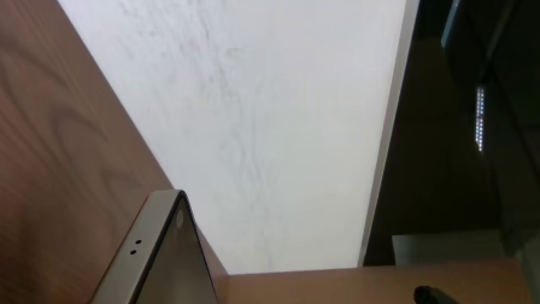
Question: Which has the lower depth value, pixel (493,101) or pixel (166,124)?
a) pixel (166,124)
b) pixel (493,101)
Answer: a)

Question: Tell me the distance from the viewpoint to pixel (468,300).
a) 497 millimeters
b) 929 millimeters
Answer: b)

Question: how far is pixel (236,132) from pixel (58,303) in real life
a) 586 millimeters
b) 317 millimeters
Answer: b)

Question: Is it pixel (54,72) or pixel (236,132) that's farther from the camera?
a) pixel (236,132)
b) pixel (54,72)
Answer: a)

